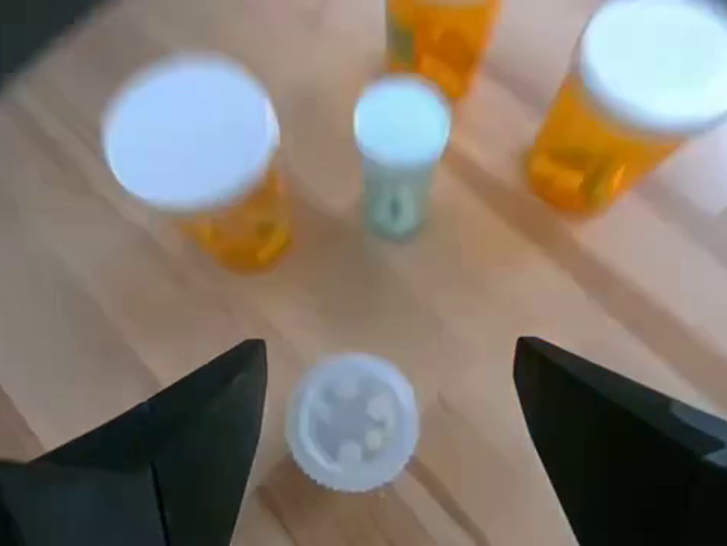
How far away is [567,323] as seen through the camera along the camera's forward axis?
6.90 inches

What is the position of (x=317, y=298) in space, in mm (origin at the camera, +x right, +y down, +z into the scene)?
(-17, 9, 179)

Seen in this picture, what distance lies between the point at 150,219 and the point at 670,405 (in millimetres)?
178

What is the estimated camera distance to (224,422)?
7.9 centimetres

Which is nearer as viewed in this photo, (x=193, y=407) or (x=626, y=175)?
(x=193, y=407)

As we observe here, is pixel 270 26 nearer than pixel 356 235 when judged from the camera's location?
No

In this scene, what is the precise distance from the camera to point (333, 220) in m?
0.188

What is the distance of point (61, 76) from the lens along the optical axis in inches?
8.23

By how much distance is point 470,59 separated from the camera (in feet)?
0.594

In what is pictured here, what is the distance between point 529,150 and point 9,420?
21.7cm

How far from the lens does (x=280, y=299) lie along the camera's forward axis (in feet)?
0.589

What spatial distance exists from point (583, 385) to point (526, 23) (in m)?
0.186

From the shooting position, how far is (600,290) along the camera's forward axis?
0.586 feet

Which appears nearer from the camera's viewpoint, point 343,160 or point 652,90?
point 652,90

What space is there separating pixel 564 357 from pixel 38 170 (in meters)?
0.208

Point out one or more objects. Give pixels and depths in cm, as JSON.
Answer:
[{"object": "dimpled white cap", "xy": [352, 420], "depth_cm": 10.7}]

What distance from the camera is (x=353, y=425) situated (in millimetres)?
107

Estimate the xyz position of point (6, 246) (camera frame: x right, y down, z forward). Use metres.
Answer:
(-0.140, -0.010, 0.187)
